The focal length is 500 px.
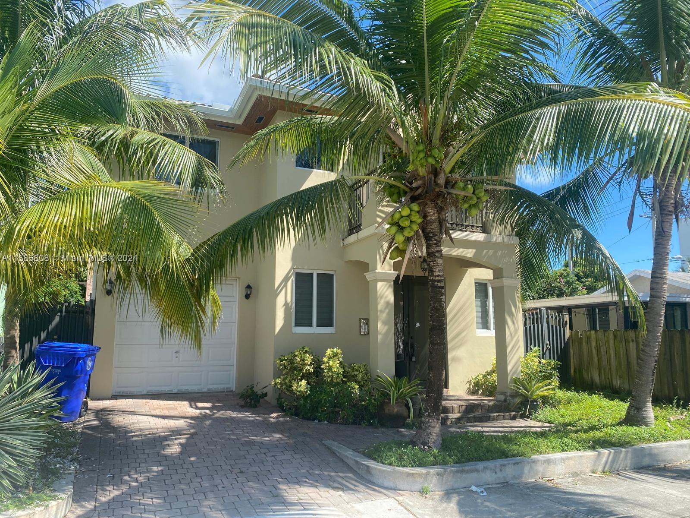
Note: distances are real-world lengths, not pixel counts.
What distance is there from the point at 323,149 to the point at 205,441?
15.3ft

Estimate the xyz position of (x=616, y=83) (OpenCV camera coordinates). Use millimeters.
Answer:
(4314, -2786, 7949)

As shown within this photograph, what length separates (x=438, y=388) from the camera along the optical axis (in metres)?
6.53

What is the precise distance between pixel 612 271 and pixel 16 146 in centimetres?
751

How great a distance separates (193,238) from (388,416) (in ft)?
15.6

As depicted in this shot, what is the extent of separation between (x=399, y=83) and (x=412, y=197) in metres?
1.52

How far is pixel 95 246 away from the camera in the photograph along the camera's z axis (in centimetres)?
520

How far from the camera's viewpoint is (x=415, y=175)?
655cm

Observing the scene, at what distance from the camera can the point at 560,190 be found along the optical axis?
1017cm

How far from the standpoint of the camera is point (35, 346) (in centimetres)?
945

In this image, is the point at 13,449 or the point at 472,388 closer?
the point at 13,449

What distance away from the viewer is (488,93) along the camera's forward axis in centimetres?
679

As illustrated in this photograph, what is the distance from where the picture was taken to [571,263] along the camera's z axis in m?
7.86

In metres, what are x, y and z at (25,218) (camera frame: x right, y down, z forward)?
(-2.94, -0.37, 4.60)

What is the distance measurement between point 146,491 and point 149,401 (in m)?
4.96

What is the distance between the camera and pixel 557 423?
876cm

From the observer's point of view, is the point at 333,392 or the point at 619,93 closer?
the point at 619,93

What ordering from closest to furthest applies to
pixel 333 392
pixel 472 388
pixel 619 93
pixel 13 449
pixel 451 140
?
pixel 13 449 → pixel 619 93 → pixel 451 140 → pixel 333 392 → pixel 472 388

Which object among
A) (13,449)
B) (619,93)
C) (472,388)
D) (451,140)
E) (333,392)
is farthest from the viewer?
(472,388)

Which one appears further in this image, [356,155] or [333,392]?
[333,392]

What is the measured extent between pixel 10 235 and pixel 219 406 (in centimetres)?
603

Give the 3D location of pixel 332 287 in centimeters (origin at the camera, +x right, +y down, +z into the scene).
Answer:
(-28, 63, 1091)

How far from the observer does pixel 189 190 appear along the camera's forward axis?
7977 mm
